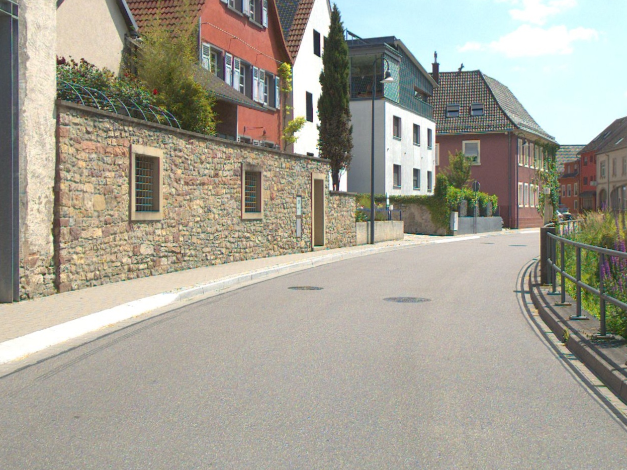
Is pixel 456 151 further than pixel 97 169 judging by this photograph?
Yes

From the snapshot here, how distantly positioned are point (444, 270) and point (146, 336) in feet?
40.5

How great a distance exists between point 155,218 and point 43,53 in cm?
455

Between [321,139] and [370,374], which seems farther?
[321,139]

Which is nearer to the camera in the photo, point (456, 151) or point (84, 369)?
point (84, 369)

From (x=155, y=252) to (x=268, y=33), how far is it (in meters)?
15.1

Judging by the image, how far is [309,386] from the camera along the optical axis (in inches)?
286

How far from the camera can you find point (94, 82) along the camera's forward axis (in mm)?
15919

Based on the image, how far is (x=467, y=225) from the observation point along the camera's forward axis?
48890 mm

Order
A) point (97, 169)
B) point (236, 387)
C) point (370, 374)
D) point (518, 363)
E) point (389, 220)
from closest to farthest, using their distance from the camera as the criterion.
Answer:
point (236, 387) < point (370, 374) < point (518, 363) < point (97, 169) < point (389, 220)

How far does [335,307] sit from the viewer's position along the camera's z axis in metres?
13.1

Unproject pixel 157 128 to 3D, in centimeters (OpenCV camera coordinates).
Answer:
(-316, -206, 1651)

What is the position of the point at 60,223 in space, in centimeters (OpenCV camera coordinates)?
(-406, -18, 1317)

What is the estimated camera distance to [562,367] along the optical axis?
823 cm

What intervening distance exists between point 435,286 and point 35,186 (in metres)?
8.20

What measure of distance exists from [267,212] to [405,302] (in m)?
9.46

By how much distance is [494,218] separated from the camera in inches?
2199

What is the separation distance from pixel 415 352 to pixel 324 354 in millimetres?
1004

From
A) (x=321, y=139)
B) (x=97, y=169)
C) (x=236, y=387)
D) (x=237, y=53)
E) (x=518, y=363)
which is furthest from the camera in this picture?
(x=321, y=139)

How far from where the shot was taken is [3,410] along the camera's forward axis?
20.7ft

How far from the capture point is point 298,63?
108ft

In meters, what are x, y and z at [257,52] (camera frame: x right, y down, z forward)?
(-1.97, -6.18, 28.68)

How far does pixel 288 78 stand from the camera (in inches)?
1257
